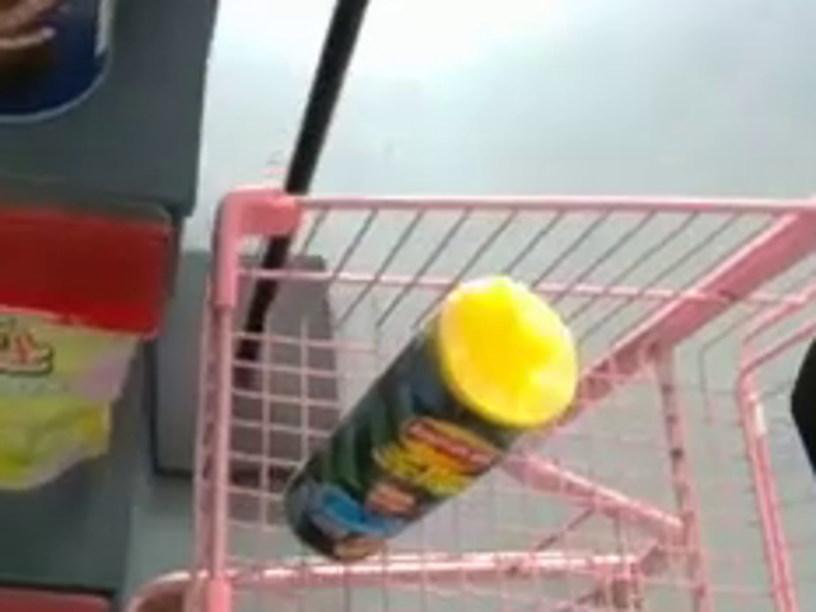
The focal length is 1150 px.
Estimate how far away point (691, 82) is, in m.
1.854
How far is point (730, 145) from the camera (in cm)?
181.7
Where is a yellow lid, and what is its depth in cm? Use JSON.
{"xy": [502, 337], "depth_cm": 49.0}
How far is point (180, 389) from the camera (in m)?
1.311
